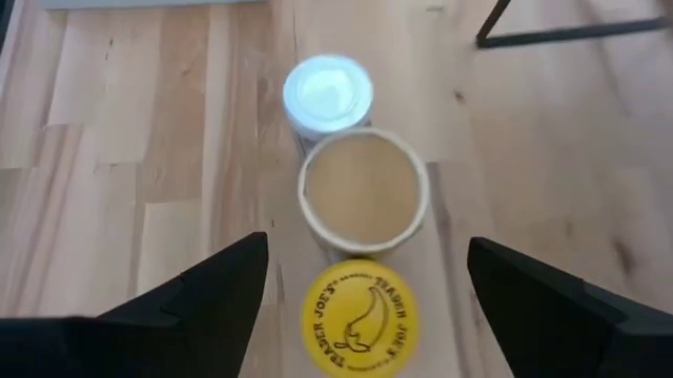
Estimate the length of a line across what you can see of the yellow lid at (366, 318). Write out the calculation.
True size ≈ 4.6 cm
Edge pixels: (302, 318), (416, 318)
Apparent size = 416 − 302 = 114 px
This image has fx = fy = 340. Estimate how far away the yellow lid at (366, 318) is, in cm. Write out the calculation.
Depth = focal length × true size ÷ apparent size = 340 × 4.6 ÷ 114 = 13.7 cm
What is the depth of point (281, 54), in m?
0.304
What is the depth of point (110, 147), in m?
0.276
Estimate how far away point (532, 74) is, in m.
0.299
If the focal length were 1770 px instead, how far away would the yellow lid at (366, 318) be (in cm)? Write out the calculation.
Depth = focal length × true size ÷ apparent size = 1770 × 4.6 ÷ 114 = 71.4 cm
